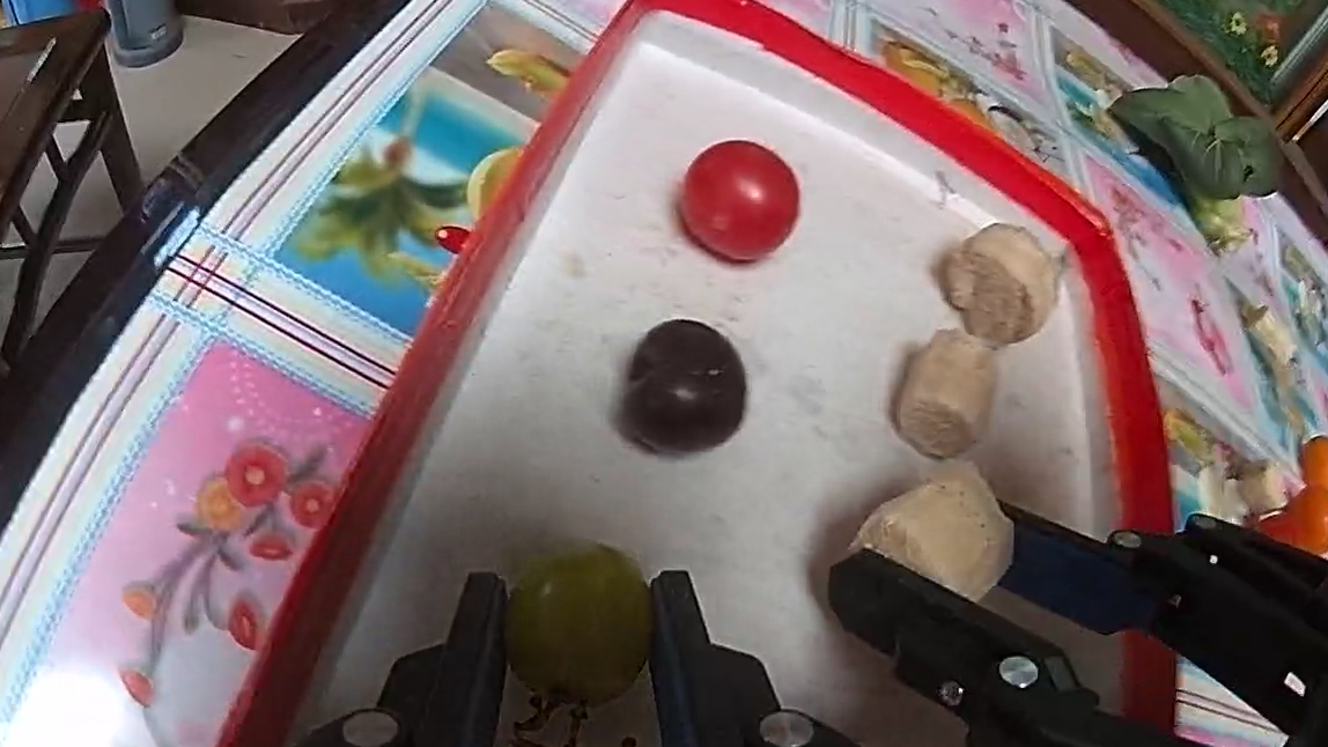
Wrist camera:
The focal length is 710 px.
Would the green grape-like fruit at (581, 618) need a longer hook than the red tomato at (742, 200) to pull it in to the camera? No
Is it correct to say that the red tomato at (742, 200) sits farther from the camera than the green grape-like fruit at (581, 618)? Yes
